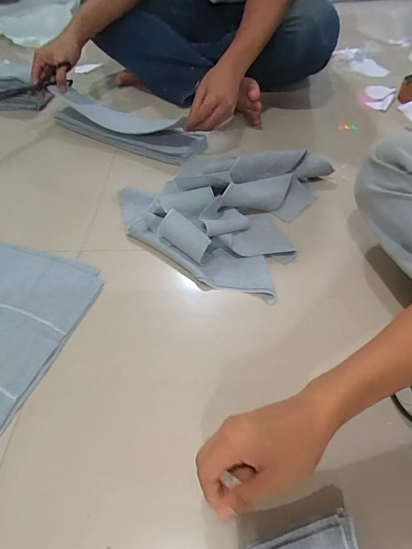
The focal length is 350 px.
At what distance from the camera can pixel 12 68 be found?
118.0 centimetres

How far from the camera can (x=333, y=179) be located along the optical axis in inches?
27.11

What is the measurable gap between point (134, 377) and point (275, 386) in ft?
0.62

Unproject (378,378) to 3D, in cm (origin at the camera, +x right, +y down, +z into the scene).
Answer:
(15.3, 9.2, 31.0)

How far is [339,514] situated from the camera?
1.059ft

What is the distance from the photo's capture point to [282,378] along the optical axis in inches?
18.10

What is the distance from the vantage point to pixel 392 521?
13.38 inches

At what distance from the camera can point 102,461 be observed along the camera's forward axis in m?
0.43

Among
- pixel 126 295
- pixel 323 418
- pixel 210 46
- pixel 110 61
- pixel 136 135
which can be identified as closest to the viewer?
pixel 323 418

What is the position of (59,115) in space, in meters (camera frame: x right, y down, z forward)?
(-0.381, -0.413, 0.907)

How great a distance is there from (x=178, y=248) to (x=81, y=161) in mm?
383

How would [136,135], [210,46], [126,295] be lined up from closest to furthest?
[126,295], [136,135], [210,46]

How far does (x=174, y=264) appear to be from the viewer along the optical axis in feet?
1.83

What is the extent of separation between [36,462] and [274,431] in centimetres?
28.6

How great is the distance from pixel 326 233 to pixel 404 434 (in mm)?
323

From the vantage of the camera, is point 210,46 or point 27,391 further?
point 210,46

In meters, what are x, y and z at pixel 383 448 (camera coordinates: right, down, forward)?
(0.192, 0.189, 0.379)

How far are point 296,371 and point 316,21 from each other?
0.73 meters

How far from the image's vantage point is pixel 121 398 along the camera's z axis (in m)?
0.46

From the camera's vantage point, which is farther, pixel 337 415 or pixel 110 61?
pixel 110 61

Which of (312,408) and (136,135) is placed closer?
(312,408)

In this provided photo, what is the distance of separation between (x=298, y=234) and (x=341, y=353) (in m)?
0.22

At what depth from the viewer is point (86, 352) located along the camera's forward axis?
1.498 ft
